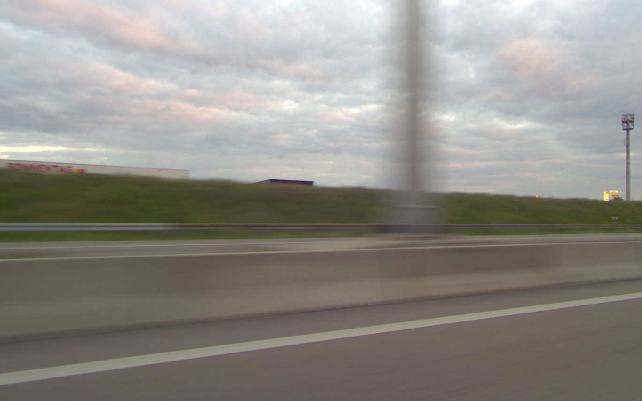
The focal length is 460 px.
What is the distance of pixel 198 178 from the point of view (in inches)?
1261

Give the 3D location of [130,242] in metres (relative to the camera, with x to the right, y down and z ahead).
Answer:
(-8.78, 1.88, 22.46)

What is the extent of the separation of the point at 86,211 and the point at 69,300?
23.0 m

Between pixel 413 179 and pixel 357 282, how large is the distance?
2.54 meters

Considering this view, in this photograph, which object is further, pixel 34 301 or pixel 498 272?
pixel 498 272

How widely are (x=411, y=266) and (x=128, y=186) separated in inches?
988

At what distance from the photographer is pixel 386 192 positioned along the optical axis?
124 ft

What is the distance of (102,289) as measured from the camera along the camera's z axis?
5.58 metres

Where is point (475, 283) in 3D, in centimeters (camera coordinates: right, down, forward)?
(273, 139, 792)

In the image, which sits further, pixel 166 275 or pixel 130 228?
pixel 130 228

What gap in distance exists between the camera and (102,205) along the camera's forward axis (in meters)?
27.0

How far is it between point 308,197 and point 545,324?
27391 mm

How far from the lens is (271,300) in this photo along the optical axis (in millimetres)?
6371

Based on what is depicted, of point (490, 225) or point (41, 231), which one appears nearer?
point (41, 231)

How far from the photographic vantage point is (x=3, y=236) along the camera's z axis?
880 inches

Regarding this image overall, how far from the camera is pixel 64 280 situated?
5406 millimetres

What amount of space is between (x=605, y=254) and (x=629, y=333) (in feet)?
15.4

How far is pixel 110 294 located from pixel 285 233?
77.3 ft

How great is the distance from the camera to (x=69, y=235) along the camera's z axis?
941 inches

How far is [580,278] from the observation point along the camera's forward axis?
358 inches

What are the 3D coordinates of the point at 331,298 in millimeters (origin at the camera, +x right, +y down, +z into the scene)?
(169, 1362, 6713)

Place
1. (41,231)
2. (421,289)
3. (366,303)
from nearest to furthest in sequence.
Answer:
(366,303)
(421,289)
(41,231)

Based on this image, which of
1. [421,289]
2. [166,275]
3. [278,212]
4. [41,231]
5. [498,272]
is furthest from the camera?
[278,212]
